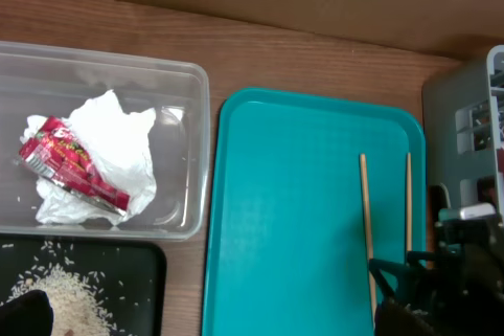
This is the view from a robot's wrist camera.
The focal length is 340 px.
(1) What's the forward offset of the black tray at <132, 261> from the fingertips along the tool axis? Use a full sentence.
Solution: The forward offset of the black tray at <132, 261> from the gripper's fingertips along the gripper's pointing direction is 270 millimetres.
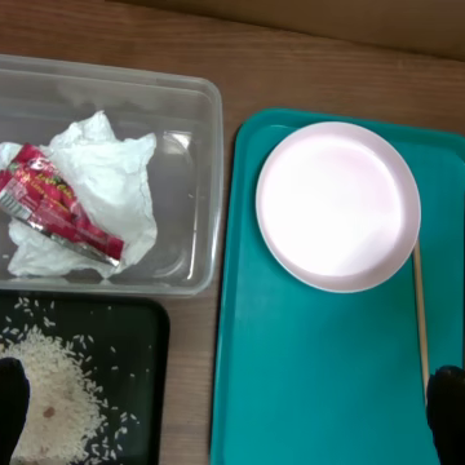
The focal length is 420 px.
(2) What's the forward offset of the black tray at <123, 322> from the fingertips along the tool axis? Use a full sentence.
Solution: The forward offset of the black tray at <123, 322> from the gripper's fingertips along the gripper's pointing direction is 269 millimetres.
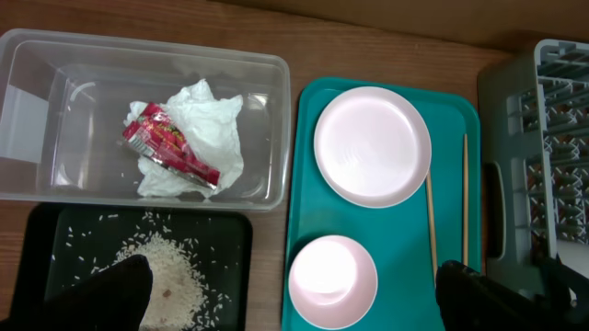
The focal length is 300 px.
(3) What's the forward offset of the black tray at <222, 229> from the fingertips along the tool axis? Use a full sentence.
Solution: The forward offset of the black tray at <222, 229> from the gripper's fingertips along the gripper's pointing direction is 270 millimetres.
